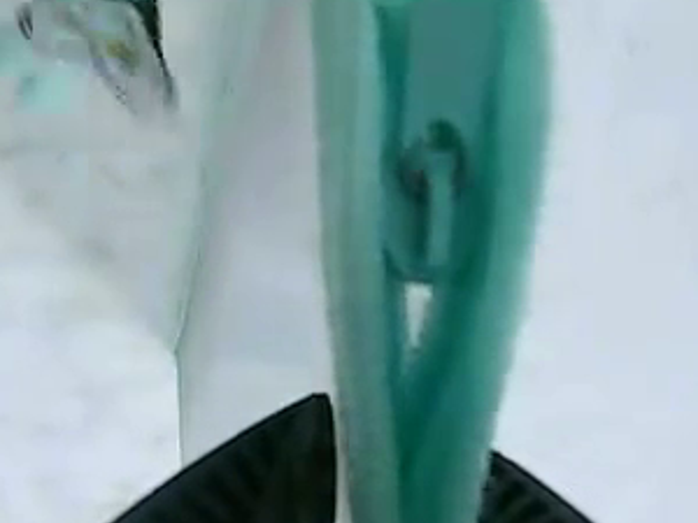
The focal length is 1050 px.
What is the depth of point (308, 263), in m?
0.32
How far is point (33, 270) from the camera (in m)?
0.29
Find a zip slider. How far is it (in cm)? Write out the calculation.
Location: (457, 17)
Opposite edges: (399, 93), (491, 105)
Span in the image = √((491 - 399)² + (105 - 93)²) = 93 px
Actual span ≈ 1.0 cm
Depth = focal length · actual span / span in the image = 1050 · 1.0 / 93 = 11.3 cm
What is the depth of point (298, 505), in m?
0.12
